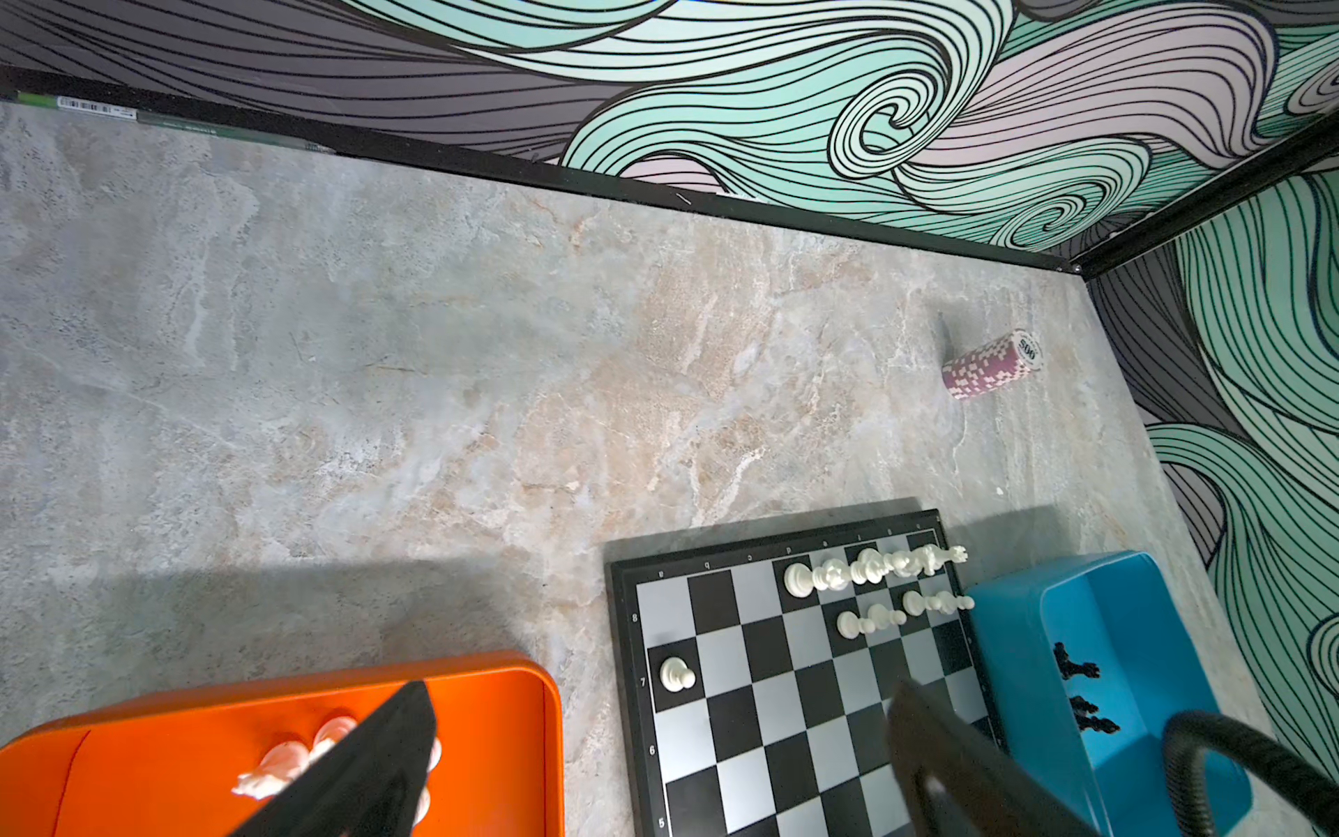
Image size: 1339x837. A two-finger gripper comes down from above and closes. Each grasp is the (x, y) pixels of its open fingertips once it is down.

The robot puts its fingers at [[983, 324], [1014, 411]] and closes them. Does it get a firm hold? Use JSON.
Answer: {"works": true}

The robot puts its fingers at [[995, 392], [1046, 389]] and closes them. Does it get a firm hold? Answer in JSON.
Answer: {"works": false, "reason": "slips"}

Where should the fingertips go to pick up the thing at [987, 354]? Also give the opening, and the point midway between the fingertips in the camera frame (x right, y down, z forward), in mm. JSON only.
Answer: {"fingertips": [[978, 335], [1009, 395]], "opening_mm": 58, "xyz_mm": [312, -57, 440]}

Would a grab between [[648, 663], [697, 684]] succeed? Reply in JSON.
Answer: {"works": true}

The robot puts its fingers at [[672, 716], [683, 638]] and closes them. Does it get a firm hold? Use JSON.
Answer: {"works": true}

